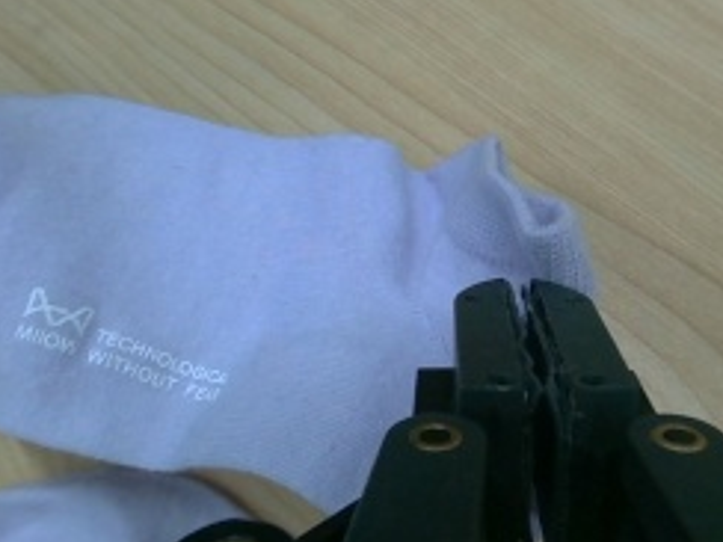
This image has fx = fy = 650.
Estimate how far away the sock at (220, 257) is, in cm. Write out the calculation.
Real size ≈ 8.4 cm
Opposite edges: (198, 467), (235, 128)
Size in the image = √((235 − 198)² + (467 − 128)²) = 341 px
Depth = focal length × real size / size in the image = 650 × 8.4 / 341 = 16.0 cm
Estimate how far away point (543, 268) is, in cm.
13.7
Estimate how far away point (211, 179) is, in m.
0.16
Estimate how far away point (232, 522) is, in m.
0.06
